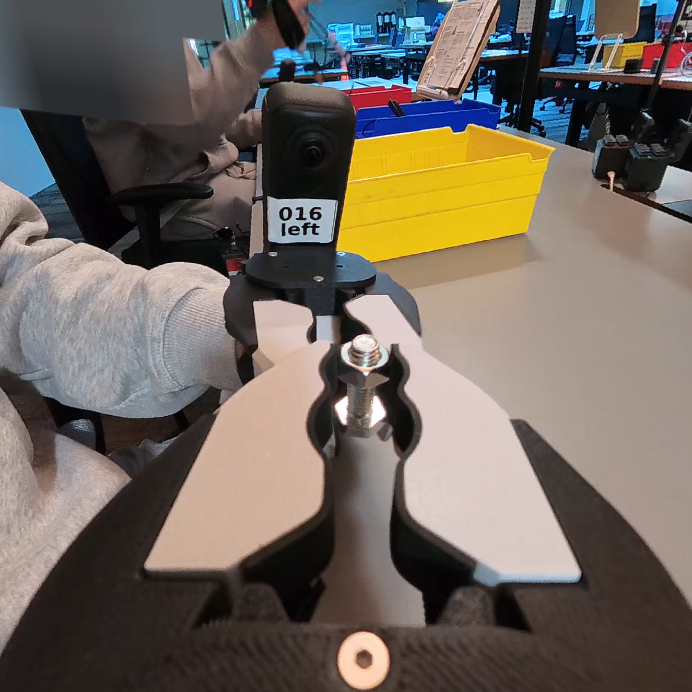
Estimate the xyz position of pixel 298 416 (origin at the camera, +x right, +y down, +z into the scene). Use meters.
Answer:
(-0.010, 0.016, 0.095)

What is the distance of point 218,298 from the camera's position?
313 millimetres

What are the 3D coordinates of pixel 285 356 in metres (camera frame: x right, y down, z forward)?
(-0.023, 0.005, 0.170)

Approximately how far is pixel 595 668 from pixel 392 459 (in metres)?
0.228

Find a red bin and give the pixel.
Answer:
(380, 93)

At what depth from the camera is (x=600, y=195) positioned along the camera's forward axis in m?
0.666

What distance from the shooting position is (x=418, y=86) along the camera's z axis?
4.431 feet

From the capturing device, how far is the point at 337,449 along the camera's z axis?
0.894 feet

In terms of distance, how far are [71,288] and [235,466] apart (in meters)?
0.321

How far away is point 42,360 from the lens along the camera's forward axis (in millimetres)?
353

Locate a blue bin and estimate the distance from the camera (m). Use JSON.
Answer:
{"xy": [429, 115], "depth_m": 0.911}

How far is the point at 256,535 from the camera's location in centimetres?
6.8

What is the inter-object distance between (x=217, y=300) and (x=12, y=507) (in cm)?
18.4

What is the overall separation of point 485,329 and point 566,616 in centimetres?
35.3

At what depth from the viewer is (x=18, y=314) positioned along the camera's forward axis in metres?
0.334

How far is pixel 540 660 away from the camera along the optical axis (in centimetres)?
4.7

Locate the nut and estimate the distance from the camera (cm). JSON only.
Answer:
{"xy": [364, 356], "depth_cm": 13.2}
